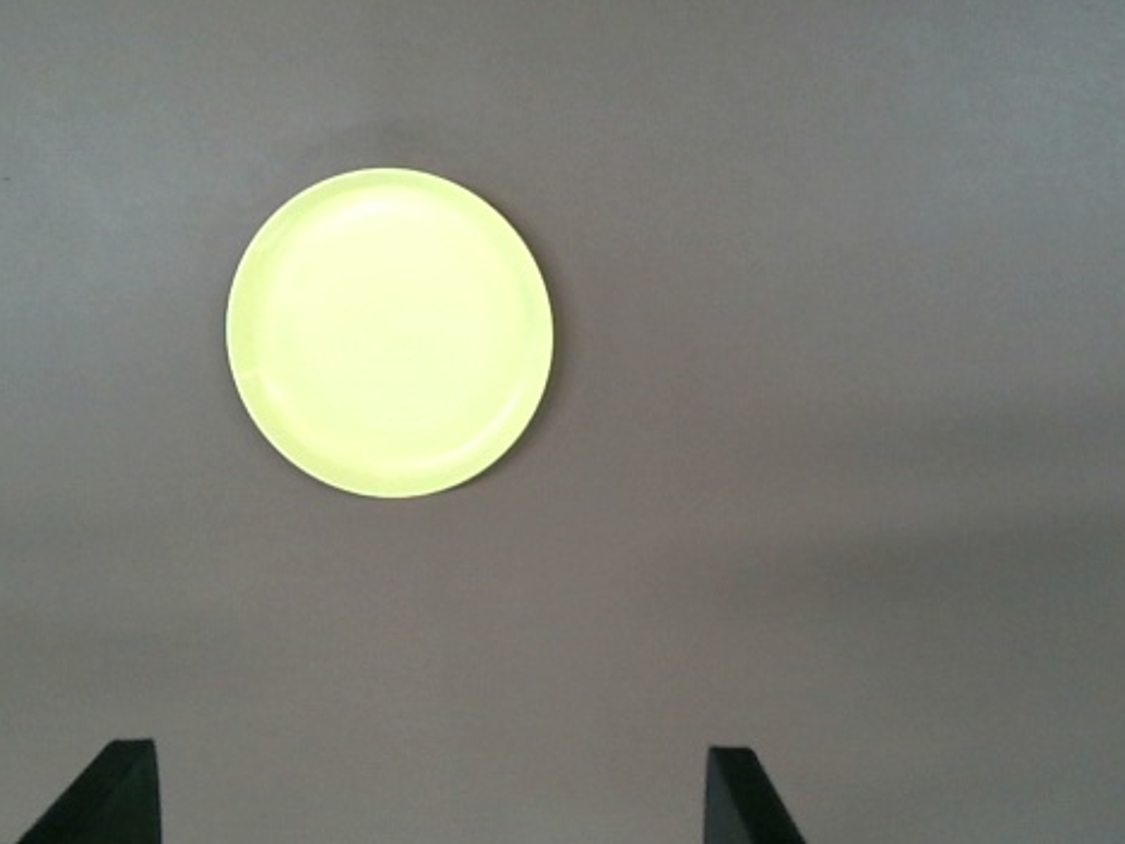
Grasp planning: width of the yellow plate?
18.5 cm or so.
Give the depth of the yellow plate relative to the camera.
Estimated at 53.8 cm.
